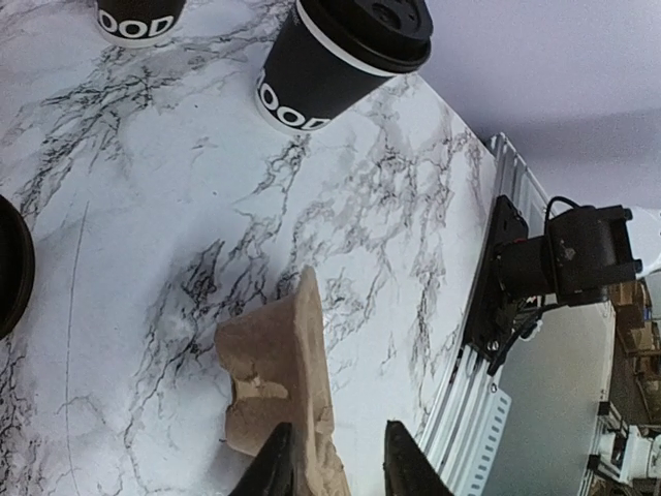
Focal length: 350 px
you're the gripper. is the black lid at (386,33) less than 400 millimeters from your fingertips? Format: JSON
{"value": true}

